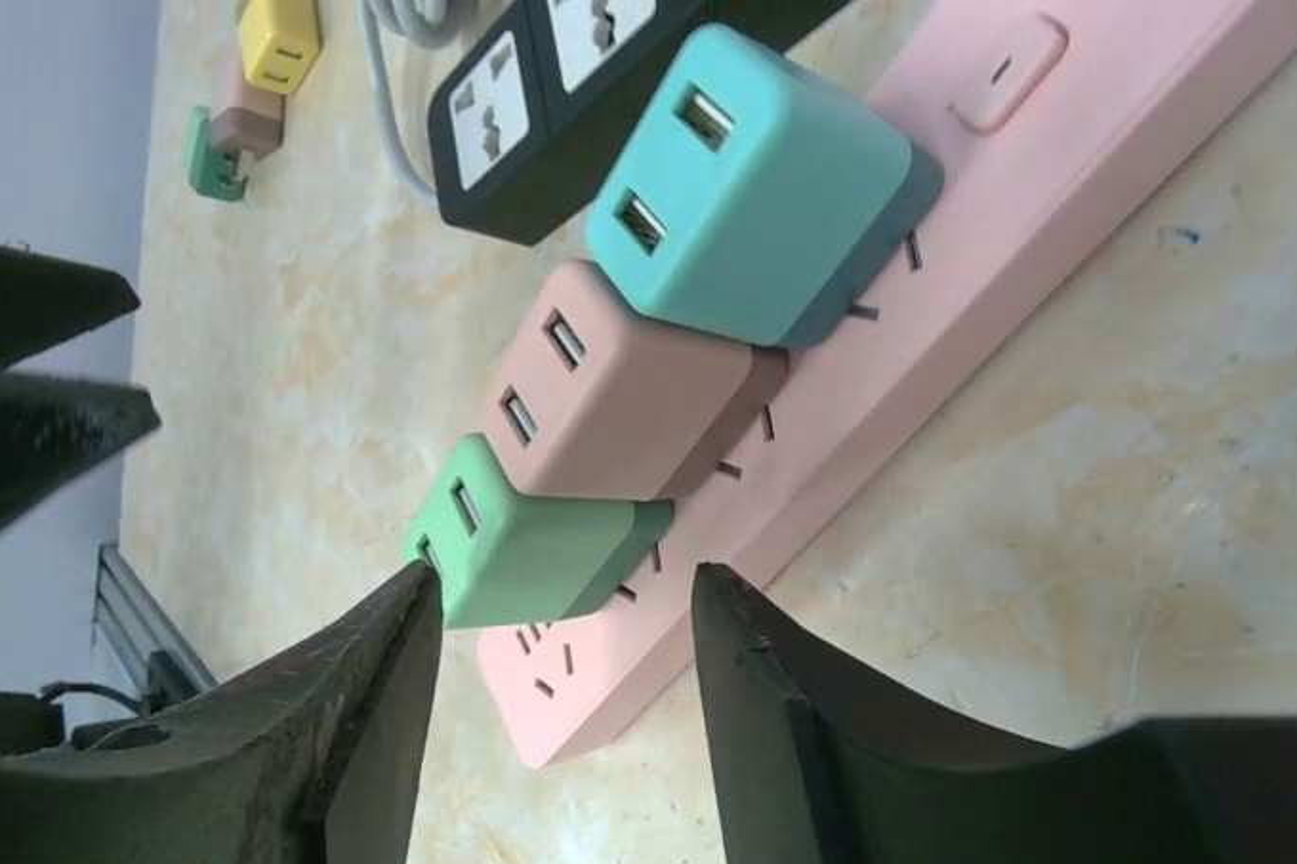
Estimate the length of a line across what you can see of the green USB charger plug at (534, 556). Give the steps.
Real size ≈ 4.8 cm
Edges: (418, 514), (617, 586)
Size in the image = √((617 - 418)² + (586 - 514)²) = 212 px
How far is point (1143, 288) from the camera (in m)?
0.14
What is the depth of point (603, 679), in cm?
20.1
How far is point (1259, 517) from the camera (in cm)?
12.9
